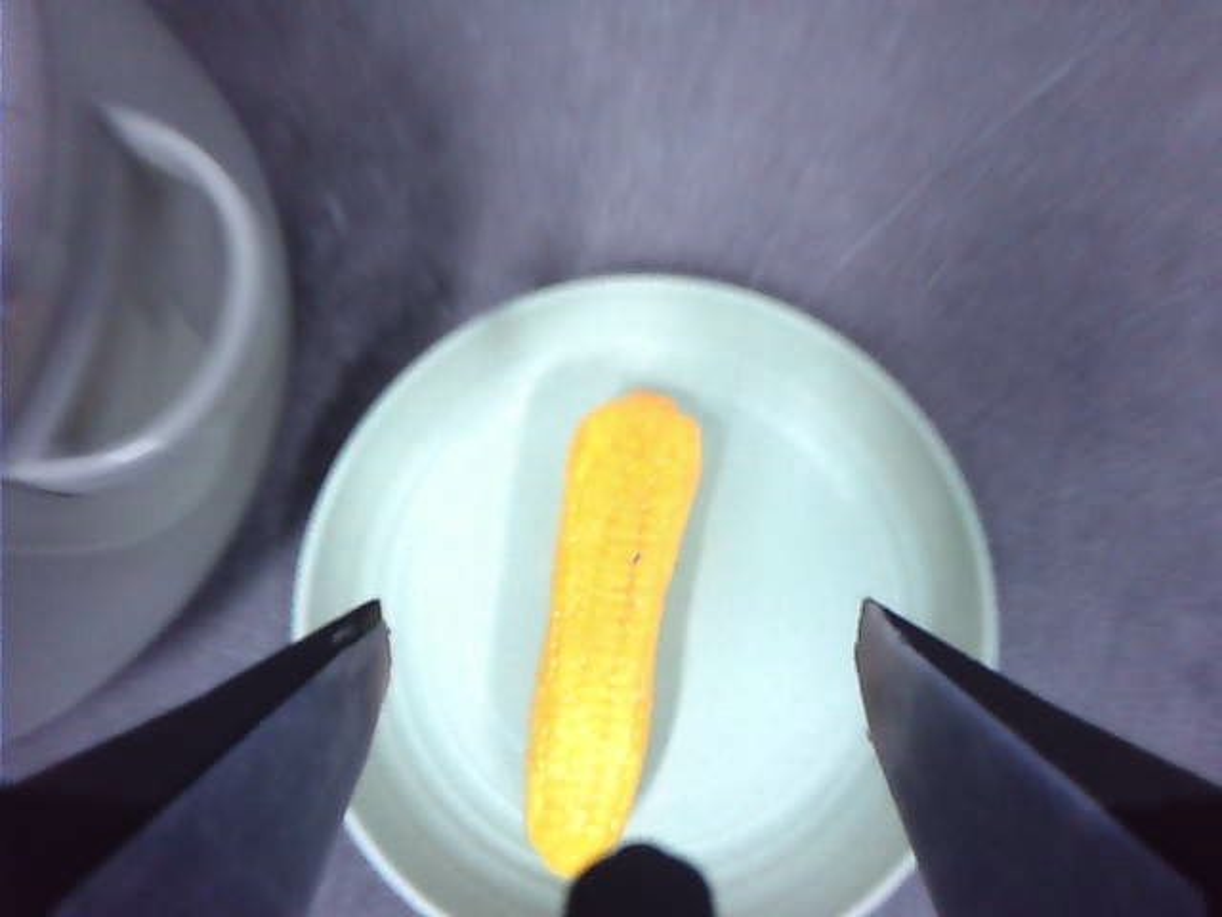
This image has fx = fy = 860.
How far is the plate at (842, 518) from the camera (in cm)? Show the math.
True span ≈ 20.5 cm
Edge pixels: (294, 596), (995, 596)
Apparent span = 995 − 294 = 701 px
Distance = focal length × true span / apparent span = 860 × 20.5 / 701 = 25.1 cm
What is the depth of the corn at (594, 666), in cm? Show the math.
True span ≈ 13.7 cm
Edge pixels: (554, 871), (648, 392)
Apparent span = √((648 − 554)² + (871 − 392)²) = 488 px
Distance = focal length × true span / apparent span = 860 × 13.7 / 488 = 24.1 cm
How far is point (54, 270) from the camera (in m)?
0.159
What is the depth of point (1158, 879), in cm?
7.1
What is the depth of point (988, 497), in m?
0.286
